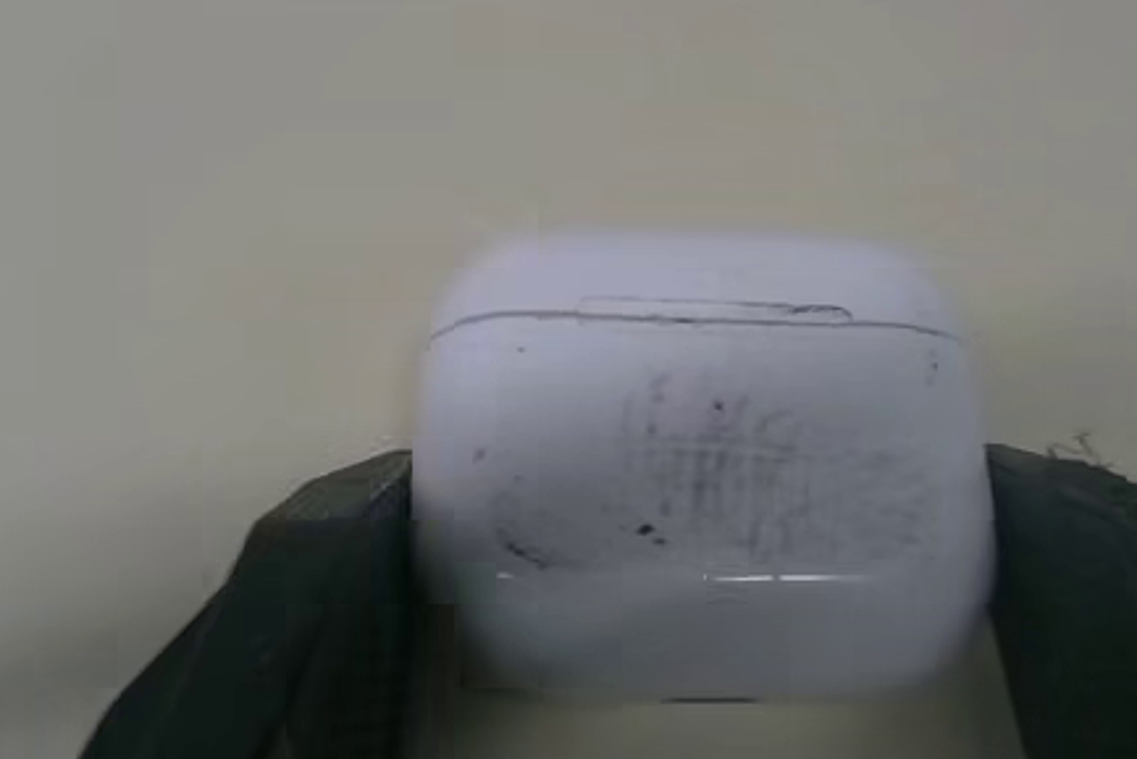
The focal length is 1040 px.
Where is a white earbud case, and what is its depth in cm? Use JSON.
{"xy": [697, 458], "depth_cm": 8.6}
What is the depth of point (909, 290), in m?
0.094
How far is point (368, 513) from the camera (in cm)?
8.1
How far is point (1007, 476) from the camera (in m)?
0.090
